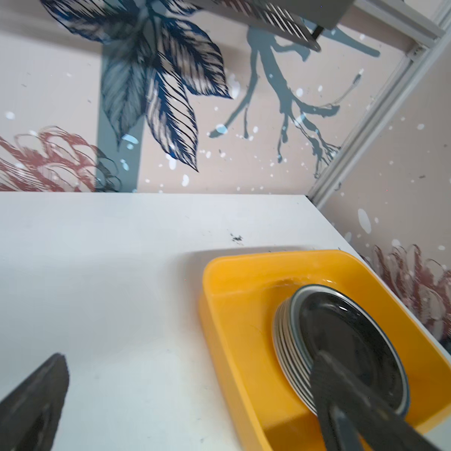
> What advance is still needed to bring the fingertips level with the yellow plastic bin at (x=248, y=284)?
280 millimetres
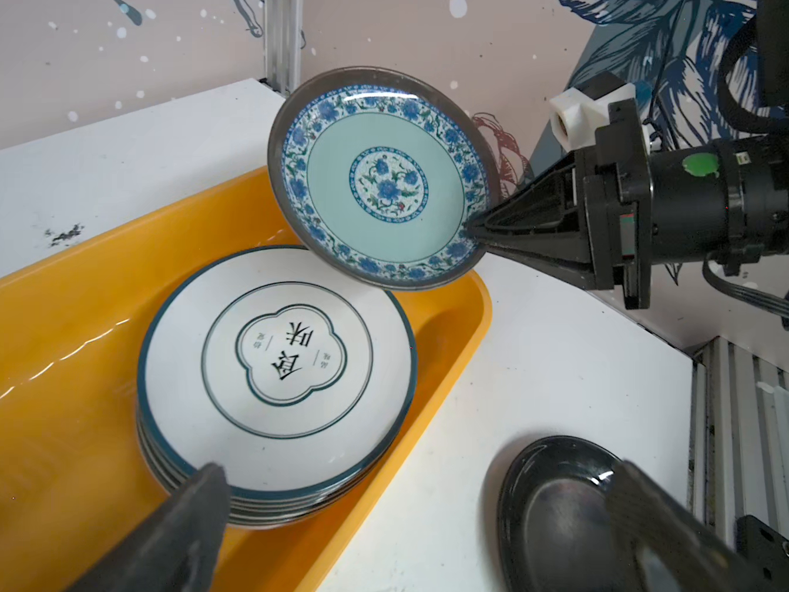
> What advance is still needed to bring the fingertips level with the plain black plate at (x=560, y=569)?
91 millimetres
